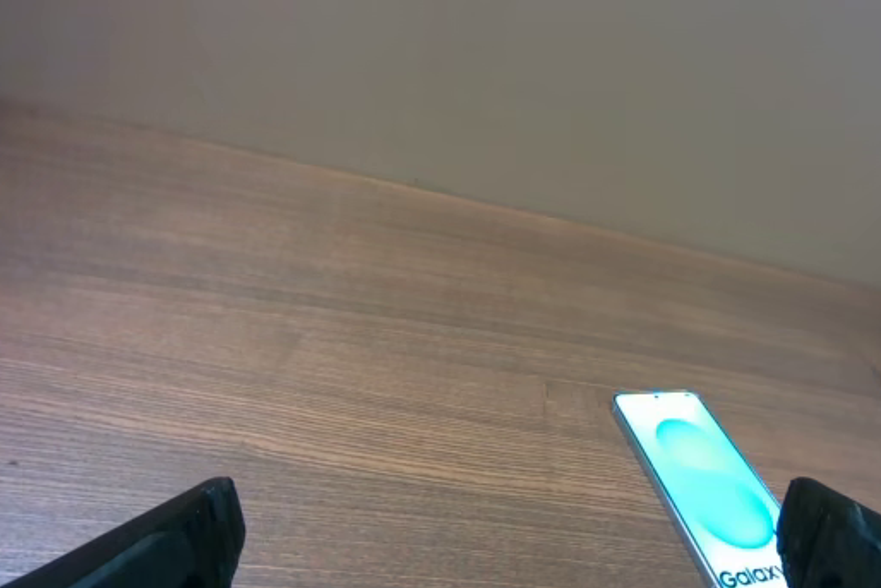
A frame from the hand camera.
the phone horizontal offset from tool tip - 11 cm right
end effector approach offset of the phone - 17 cm
